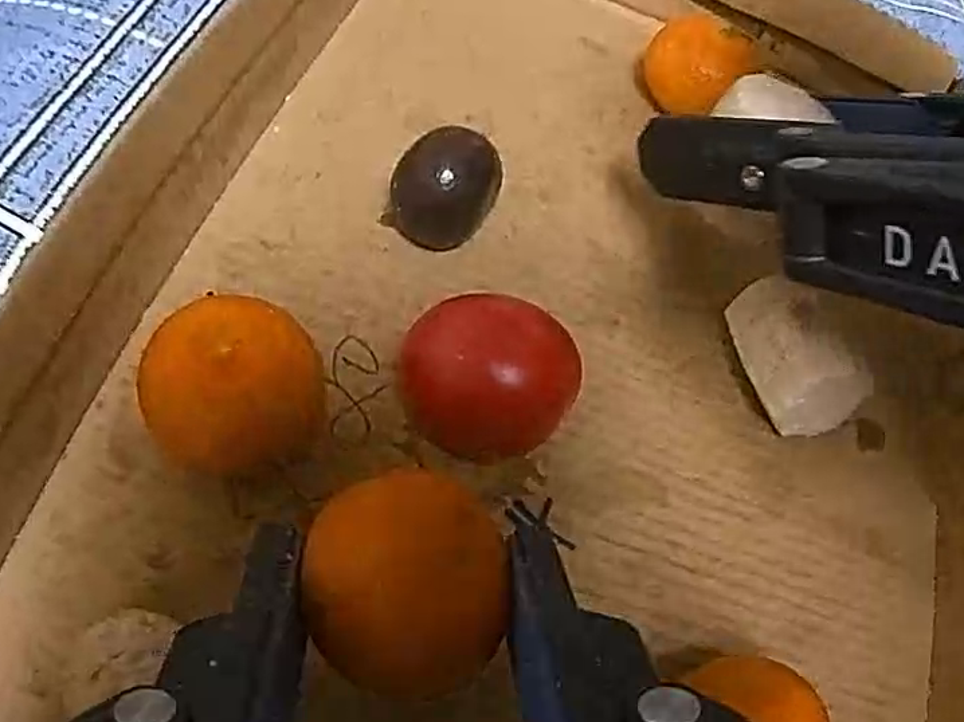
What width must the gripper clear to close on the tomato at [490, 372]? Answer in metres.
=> ~0.031 m
